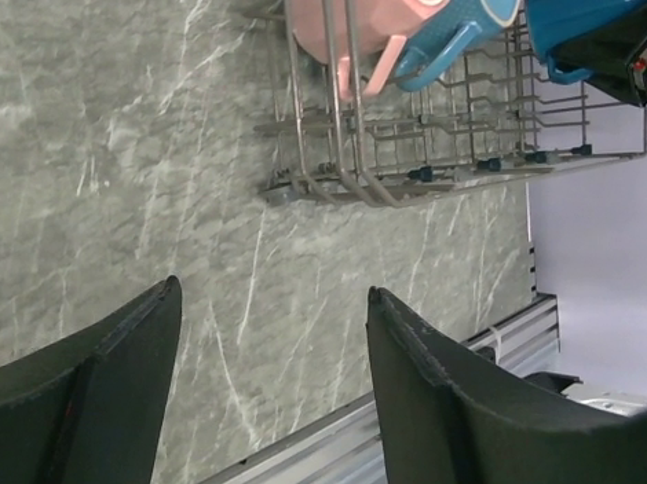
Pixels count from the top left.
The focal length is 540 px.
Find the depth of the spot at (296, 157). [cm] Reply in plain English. It's about 49.3 centimeters away.
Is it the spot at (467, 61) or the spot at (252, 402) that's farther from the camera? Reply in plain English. The farther one is the spot at (467, 61).
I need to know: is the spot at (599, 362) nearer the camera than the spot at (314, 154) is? No.
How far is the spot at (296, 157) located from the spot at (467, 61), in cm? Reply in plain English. It comes to 30.1 centimeters.
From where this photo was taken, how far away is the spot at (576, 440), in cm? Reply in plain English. Somewhere near 4.5 centimeters.
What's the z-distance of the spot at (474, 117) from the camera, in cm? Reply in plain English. Around 67.9 centimeters.
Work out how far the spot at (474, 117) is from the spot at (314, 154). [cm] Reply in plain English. 27.2 centimeters
